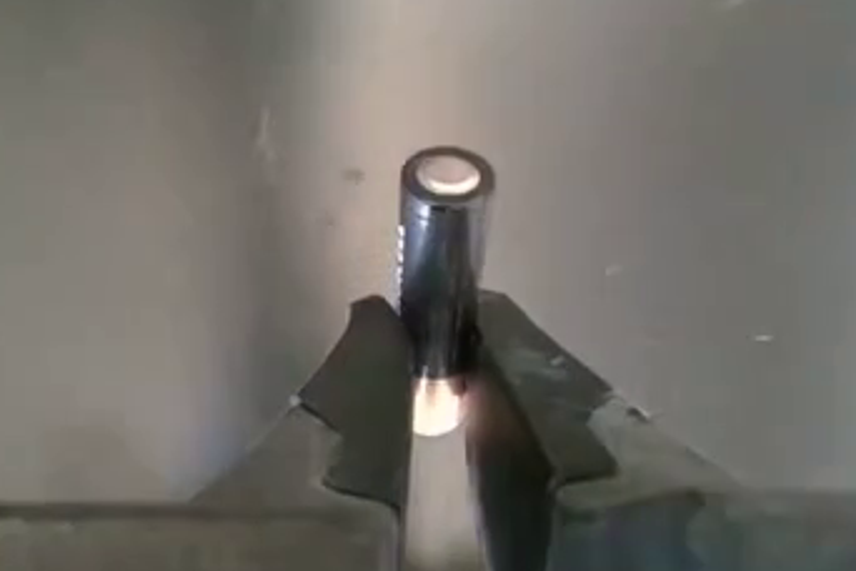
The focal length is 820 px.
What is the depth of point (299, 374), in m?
0.21
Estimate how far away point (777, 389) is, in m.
0.24
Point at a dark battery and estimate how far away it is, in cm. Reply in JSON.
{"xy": [444, 246], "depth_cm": 9.0}
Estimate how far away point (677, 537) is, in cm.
4.2
